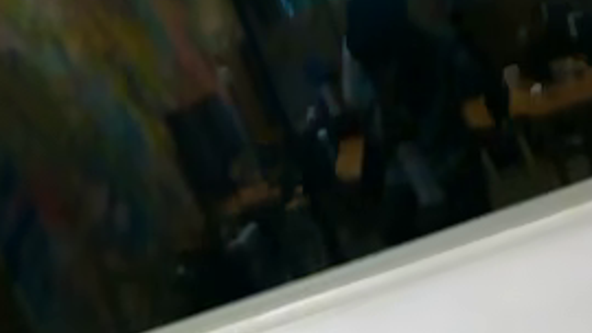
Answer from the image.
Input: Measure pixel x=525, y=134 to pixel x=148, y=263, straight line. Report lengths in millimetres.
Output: 464 mm.
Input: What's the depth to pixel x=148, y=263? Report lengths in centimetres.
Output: 85.8 cm.
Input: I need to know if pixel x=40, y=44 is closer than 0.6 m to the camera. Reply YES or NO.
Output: NO.
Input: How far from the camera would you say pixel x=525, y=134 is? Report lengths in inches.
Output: 30.8 in.
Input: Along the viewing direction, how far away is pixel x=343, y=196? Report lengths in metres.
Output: 0.820 m.
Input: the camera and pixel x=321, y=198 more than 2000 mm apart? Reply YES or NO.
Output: NO.
